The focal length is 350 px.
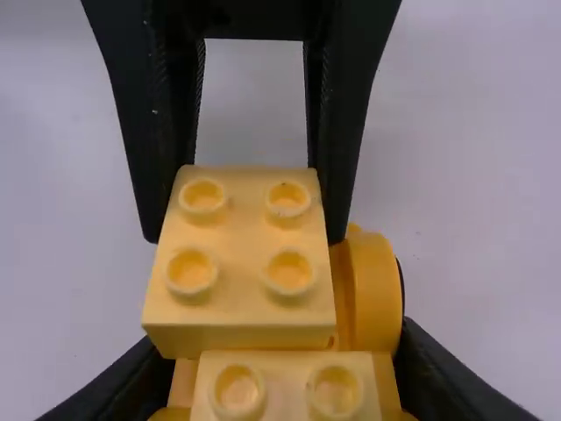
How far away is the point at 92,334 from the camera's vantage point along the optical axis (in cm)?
10.6

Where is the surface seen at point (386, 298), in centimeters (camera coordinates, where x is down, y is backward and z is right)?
(1.8, -7.4, 2.3)

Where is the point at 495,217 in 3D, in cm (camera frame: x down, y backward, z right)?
(0.1, -13.7, 8.6)

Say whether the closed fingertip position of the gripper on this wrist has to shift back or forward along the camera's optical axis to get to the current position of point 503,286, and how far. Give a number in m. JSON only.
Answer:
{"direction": "forward", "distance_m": 0.022}

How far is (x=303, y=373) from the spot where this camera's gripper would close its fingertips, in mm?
35

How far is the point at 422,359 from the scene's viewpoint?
0.068 m

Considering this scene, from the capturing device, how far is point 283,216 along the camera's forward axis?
0.221 feet

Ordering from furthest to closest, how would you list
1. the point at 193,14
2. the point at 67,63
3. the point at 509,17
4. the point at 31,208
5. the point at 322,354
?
the point at 509,17 → the point at 67,63 → the point at 31,208 → the point at 193,14 → the point at 322,354

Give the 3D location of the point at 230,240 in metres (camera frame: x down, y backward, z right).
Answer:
(0.005, -0.067, -0.010)

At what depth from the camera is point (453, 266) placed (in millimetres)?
122

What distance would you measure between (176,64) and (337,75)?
0.056m

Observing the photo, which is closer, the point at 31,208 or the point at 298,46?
the point at 31,208

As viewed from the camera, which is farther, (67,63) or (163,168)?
(67,63)

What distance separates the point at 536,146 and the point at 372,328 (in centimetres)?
15.1

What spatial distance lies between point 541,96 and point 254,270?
21.4cm

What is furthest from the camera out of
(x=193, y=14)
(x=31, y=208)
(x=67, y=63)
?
(x=67, y=63)

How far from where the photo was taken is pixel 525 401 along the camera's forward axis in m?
0.095

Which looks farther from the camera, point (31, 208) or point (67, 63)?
point (67, 63)

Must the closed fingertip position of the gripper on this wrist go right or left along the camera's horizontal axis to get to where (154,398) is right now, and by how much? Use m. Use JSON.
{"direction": "left", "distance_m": 0.025}

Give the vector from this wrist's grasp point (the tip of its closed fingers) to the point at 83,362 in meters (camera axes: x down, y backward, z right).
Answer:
(0.009, -0.006, -0.059)

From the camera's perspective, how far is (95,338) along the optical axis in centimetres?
10.5

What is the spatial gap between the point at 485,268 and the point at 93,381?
12.3 centimetres

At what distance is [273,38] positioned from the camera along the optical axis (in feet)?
0.396

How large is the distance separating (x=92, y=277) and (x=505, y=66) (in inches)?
10.07

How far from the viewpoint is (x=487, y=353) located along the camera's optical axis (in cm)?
10.3

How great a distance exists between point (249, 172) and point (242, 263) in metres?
0.023

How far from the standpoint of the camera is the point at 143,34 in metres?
0.063
